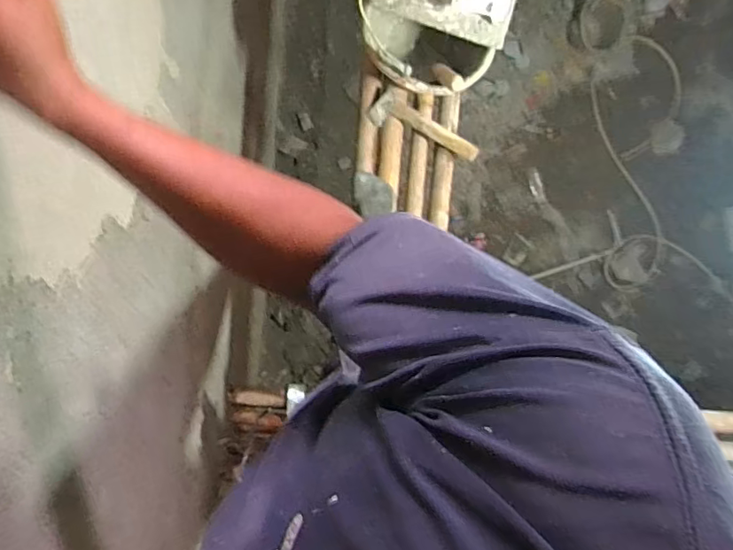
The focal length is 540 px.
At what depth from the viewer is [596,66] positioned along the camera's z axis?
2457 mm

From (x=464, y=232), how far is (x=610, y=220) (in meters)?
0.660

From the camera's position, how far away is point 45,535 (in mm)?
547

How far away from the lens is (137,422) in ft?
2.704

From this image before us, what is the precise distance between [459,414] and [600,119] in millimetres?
2631

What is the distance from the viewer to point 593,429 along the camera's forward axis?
20.8 centimetres

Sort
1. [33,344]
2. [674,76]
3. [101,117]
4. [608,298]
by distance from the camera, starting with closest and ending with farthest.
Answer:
[101,117] < [33,344] < [674,76] < [608,298]

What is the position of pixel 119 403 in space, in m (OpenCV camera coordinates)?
(-0.340, 0.177, 0.737)

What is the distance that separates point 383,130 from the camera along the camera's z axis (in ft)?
4.135

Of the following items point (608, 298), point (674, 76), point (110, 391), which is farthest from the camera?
point (608, 298)

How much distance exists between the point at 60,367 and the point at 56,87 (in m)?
0.335

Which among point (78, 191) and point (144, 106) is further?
point (144, 106)

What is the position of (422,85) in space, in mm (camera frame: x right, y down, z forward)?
(111, -378, 1099)

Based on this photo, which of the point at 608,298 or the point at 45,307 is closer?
the point at 45,307

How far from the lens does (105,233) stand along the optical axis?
66.2cm

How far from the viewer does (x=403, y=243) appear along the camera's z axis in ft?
1.213

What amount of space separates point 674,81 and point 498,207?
2.947 feet

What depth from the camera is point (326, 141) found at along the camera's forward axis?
2.602 m

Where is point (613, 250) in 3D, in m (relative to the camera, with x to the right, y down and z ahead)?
(1.103, -0.110, 2.455)

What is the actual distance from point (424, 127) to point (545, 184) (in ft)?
4.993

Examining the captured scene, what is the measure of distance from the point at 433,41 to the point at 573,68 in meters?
1.610

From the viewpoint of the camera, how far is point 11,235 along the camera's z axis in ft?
1.516
